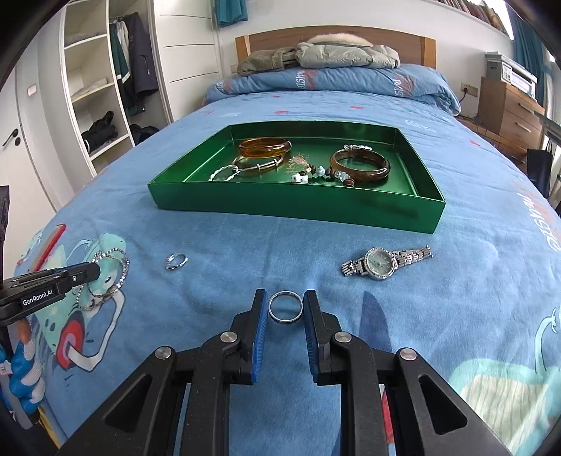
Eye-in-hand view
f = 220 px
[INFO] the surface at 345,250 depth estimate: 156 mm
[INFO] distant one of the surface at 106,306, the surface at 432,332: The surface at 106,306
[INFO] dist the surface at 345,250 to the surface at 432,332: 87 mm
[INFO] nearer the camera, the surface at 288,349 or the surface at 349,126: The surface at 288,349
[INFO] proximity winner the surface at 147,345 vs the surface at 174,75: The surface at 147,345
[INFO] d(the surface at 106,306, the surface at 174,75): 1614 mm
